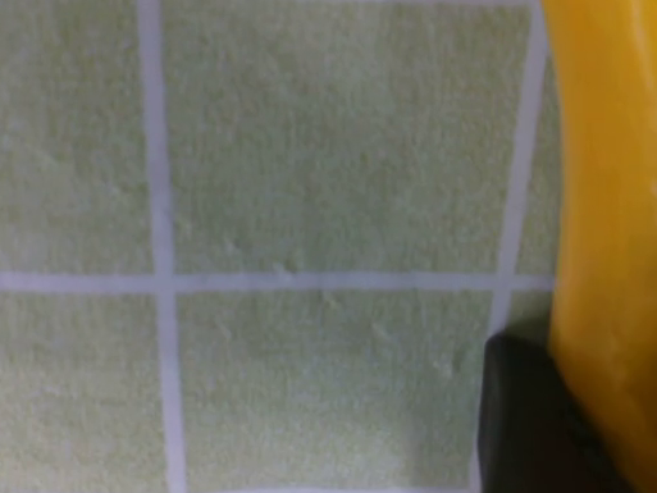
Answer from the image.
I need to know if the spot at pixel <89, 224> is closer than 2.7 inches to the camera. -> No.
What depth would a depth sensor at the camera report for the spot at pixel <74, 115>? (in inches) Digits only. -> 4.1
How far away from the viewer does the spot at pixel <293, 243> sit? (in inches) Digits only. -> 4.4
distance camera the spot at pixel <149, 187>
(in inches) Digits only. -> 4.3
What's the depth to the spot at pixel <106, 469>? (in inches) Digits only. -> 4.9
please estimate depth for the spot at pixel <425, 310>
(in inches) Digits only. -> 4.6
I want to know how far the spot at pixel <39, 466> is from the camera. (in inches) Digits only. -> 4.9
